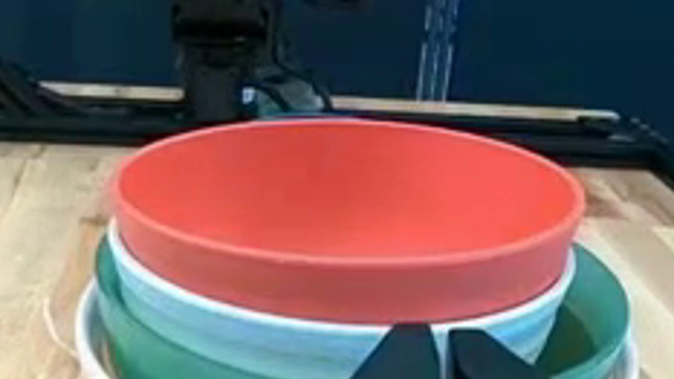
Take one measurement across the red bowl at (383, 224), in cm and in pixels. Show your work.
Real size ~ 12.8 cm
Edge pixels: (117, 221), (579, 221)
Size in pixels = 579 - 117 = 462 px
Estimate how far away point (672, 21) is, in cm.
170.2
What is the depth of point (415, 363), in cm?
9.3
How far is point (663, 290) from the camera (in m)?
0.569
